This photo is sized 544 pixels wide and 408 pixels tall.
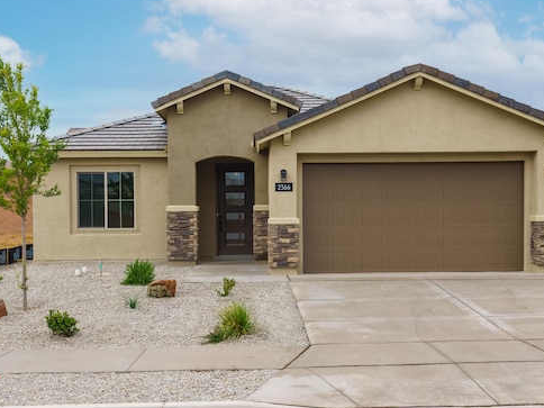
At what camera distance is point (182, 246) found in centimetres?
1627

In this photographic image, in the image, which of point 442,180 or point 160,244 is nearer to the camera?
point 442,180

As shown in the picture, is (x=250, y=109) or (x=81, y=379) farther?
(x=250, y=109)

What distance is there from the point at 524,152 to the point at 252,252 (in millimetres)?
7751

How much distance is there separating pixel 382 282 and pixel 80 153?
347 inches

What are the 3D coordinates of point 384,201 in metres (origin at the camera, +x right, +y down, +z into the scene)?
(2.52, -0.05, 14.14)

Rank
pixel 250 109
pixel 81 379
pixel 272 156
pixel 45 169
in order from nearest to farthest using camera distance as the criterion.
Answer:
pixel 81 379 → pixel 45 169 → pixel 272 156 → pixel 250 109

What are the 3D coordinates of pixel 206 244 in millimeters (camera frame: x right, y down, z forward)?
(-1809, 1116, 17720)

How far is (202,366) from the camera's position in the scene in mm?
7292

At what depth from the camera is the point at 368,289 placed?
12.1m

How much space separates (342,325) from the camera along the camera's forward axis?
935cm

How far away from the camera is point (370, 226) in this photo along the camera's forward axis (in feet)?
46.3

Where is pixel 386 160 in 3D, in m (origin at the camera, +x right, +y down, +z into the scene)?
(2.53, -0.97, 14.06)

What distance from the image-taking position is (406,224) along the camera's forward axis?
14115mm

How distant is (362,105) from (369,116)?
0.29 metres

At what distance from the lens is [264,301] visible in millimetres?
11154

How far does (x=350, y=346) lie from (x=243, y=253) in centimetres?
1000

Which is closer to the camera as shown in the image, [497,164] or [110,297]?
[110,297]

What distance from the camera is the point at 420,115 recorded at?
13819 millimetres

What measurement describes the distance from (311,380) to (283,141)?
25.5ft

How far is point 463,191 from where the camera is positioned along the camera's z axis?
14114 mm

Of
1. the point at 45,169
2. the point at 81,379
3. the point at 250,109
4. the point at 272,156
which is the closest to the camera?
the point at 81,379

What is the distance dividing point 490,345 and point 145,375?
169 inches
